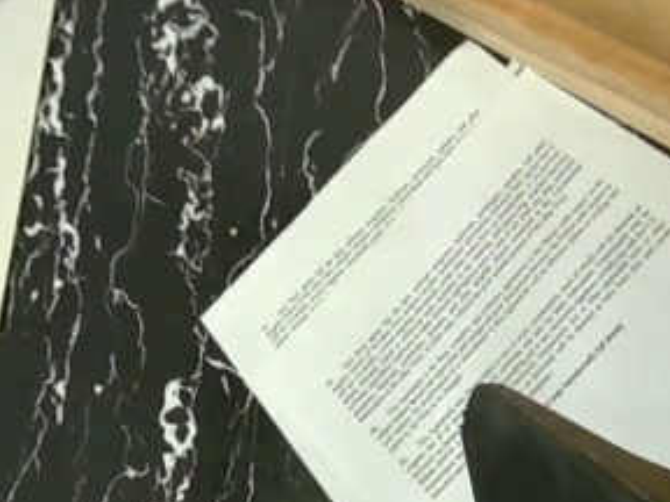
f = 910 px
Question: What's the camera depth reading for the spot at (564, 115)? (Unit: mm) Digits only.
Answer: 456

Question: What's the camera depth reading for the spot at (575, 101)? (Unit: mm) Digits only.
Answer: 455

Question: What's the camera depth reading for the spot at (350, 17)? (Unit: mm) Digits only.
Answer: 531

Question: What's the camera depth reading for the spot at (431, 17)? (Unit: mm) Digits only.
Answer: 506

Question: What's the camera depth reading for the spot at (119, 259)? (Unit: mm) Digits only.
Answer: 555

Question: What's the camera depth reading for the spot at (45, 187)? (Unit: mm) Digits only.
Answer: 605

